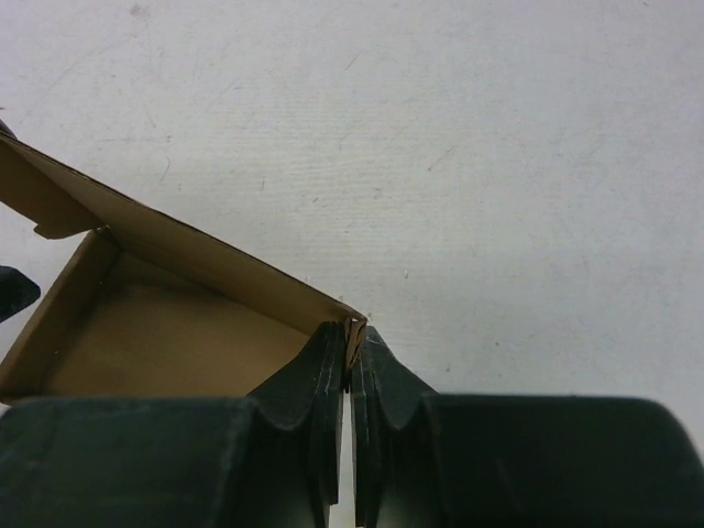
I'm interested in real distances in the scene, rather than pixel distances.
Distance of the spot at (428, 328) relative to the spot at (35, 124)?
0.309m
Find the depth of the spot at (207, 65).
0.311m
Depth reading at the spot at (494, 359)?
0.215m
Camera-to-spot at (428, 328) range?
0.224m
